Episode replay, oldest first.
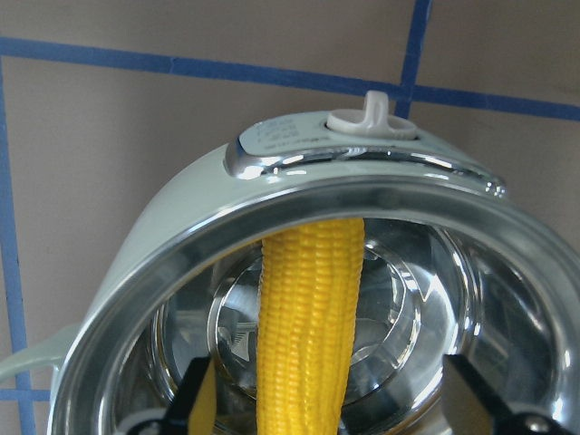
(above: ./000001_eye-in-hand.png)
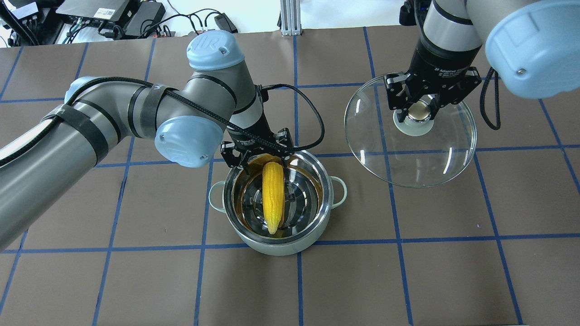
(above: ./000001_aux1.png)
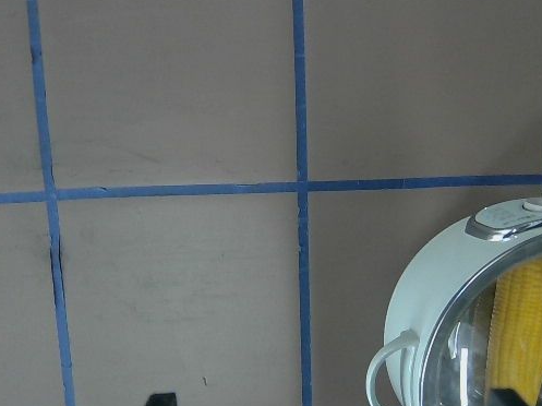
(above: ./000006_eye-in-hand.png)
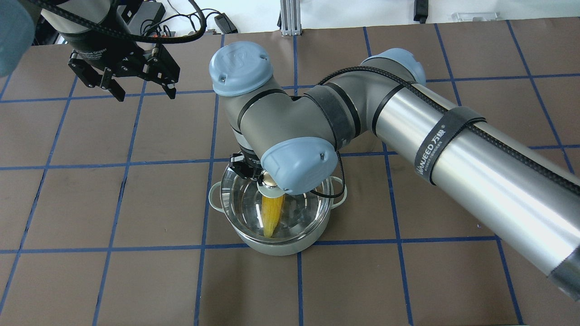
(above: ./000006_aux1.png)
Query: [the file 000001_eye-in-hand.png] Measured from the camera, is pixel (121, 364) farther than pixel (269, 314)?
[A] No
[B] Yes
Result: A
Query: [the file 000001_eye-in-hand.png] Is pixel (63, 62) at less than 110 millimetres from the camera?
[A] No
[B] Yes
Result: A
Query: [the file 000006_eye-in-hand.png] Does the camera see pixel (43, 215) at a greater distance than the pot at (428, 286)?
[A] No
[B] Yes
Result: B
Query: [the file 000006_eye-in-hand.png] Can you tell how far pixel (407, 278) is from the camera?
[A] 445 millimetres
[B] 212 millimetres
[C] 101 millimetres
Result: A
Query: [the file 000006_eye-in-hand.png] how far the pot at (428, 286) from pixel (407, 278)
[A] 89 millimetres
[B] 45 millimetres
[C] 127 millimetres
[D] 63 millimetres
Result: B
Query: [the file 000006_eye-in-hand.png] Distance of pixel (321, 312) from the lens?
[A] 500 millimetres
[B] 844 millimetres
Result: A
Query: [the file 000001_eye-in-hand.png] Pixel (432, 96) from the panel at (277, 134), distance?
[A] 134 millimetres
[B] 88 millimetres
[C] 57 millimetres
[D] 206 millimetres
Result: A
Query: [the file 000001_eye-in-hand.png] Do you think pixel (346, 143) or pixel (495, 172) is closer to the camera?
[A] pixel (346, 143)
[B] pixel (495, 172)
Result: A
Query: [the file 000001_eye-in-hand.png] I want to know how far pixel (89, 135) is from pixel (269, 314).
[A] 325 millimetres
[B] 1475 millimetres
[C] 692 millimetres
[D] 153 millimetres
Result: D
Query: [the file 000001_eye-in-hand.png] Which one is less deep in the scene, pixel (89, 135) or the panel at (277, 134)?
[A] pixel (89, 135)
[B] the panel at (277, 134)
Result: B
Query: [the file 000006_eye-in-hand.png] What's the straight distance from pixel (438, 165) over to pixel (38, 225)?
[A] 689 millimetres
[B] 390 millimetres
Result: B
